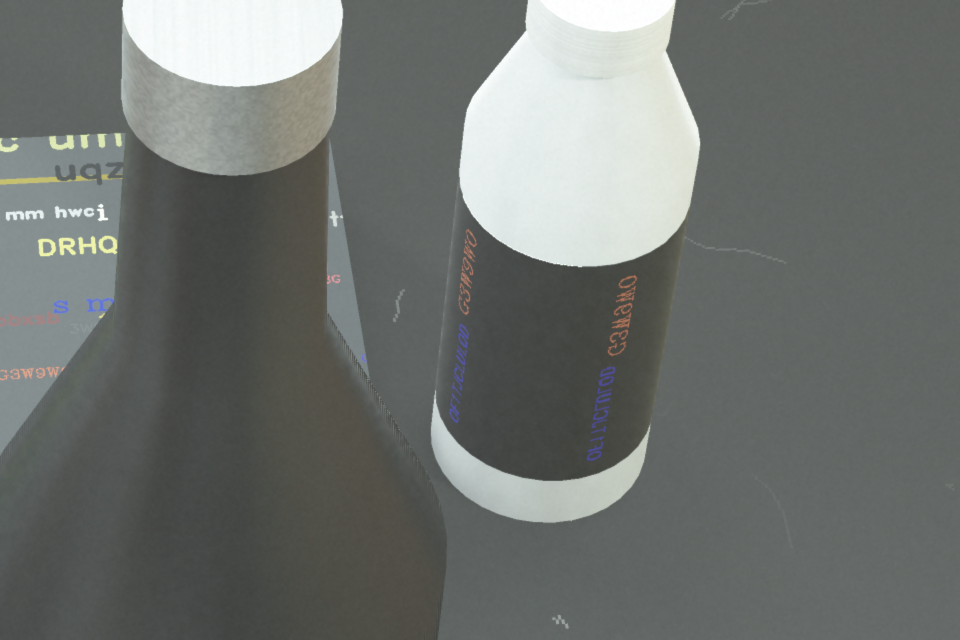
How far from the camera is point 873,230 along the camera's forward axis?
2.936ft

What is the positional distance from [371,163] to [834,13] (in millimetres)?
138

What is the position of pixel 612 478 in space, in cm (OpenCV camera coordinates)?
(3.0, 3.6, 82.0)

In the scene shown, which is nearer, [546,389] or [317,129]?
[317,129]

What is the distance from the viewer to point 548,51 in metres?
0.734

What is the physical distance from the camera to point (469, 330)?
790mm

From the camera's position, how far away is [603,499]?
824 mm

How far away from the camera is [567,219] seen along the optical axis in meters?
0.749

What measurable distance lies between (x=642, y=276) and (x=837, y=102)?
173mm

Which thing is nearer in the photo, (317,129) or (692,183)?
(317,129)

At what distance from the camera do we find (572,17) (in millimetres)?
725

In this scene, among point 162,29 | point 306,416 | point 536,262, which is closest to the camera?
point 162,29

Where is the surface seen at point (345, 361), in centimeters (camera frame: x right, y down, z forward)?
(-2.0, 0.6, 54.4)

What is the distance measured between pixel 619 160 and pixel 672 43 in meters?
0.195

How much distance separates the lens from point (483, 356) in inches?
31.11

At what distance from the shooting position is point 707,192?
899mm

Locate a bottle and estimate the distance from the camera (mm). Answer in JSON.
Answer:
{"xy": [564, 261], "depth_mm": 759}

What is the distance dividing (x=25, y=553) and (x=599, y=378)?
0.255 meters
